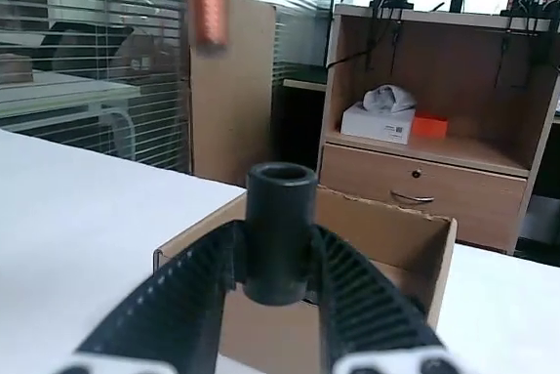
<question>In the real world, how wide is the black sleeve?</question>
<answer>1.8 cm</answer>
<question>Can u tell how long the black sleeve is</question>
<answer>4.1 cm</answer>
